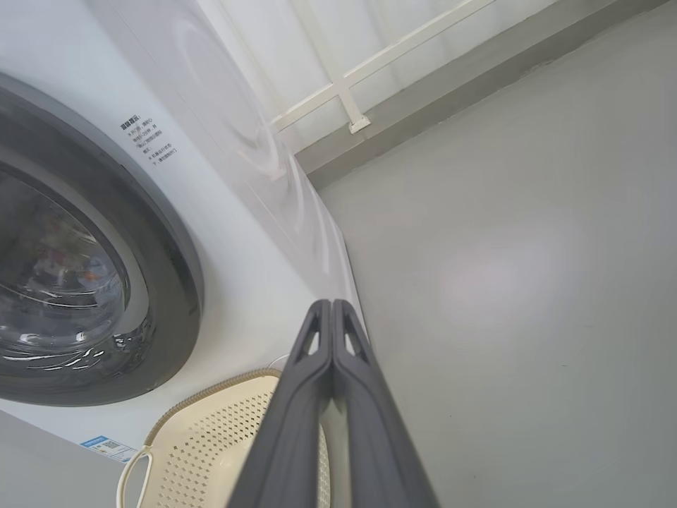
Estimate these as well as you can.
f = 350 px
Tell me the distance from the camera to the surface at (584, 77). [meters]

0.960

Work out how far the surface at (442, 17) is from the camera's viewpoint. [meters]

1.136

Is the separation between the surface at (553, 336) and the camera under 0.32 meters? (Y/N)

N

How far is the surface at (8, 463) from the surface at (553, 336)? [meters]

1.541

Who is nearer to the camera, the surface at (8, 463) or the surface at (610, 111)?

surface at (610, 111)

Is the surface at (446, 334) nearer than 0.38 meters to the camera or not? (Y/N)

N

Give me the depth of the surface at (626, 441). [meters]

0.382

